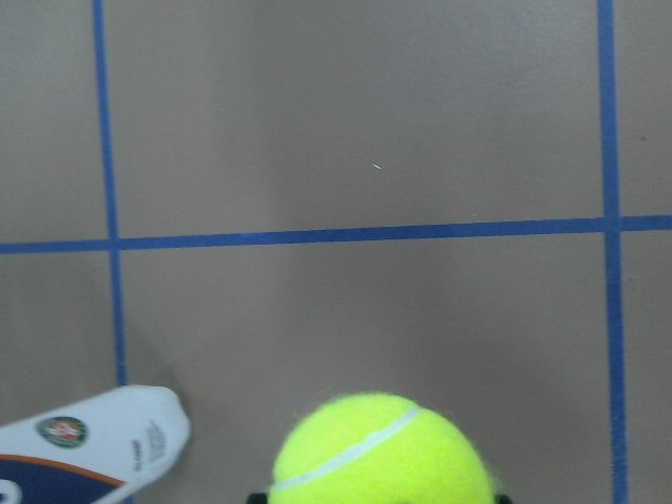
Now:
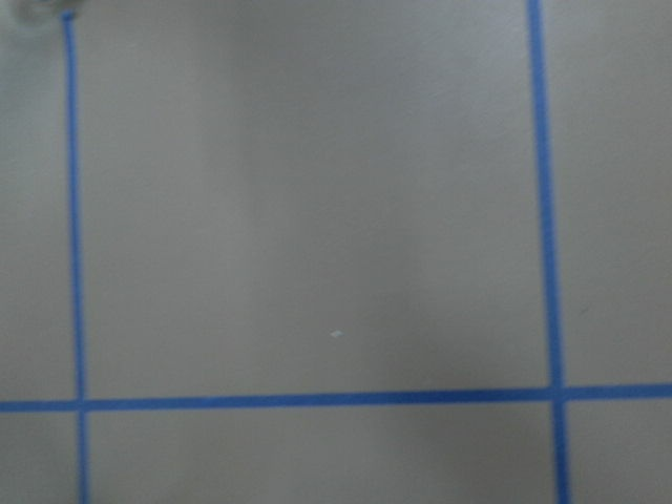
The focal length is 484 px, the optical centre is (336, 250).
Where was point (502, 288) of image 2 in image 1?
[560, 115]
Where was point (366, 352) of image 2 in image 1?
[412, 184]
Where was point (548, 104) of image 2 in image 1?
out of view
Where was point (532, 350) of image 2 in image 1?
[588, 179]
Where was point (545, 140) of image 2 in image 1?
out of view
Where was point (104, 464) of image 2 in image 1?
[137, 302]
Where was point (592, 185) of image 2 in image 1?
out of view
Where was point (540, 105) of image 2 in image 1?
out of view
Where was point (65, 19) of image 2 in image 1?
out of view
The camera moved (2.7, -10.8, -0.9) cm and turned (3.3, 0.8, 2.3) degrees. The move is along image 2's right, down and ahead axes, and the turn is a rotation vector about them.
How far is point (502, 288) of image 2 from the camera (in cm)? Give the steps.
Same point in image 1: (560, 115)
Lens distortion: small
Corrected for the turn = (560, 115) rotated by (-3.3, -0.8, -2.3) degrees = (544, 137)
Shift in y = 137 − 288 = -151 px
Pixels from centre = 137 − 250 = -113 px
Depth = (focal length × move down − pixels from centre × move ahead) / shift = (484 × (-10.8) − (-113) × (-0.9)) / (-151) = (-5227.2 − 101.7) / (-151) = -5328.9 / (-151) = 35.3 cm
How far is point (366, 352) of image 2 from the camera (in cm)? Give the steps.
Same point in image 1: (412, 184)
Lens distortion: small
Corrected for the turn = (412, 184) rotated by (-3.3, -0.8, -2.3) degrees = (403, 209)
Shift in y = 209 − 352 = -143 px
Pixels from centre = 209 − 250 = -41 px
Depth = (focal length × move down − pixels from centre × move ahead) / shift = (484 × (-10.8) − (-41) × (-0.9)) / (-143) = (-5227.2 − 36.9) / (-143) = -5264.1 / (-143) = 36.8 cm
